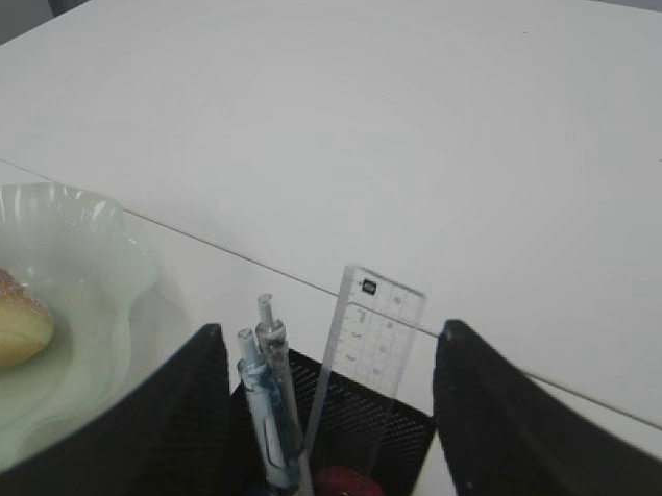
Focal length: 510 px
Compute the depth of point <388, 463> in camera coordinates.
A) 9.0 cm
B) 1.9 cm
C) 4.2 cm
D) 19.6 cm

D

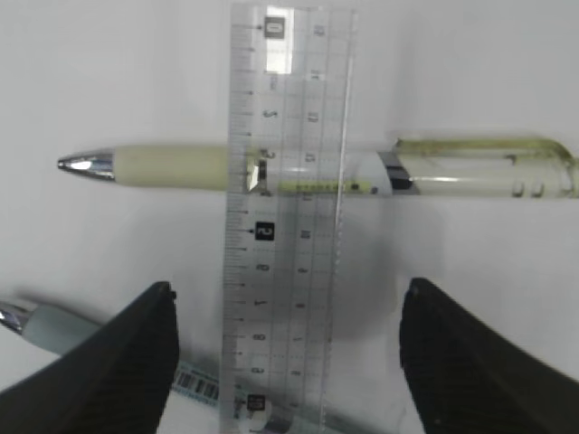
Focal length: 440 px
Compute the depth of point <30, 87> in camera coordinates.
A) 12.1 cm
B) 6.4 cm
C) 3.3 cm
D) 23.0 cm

A

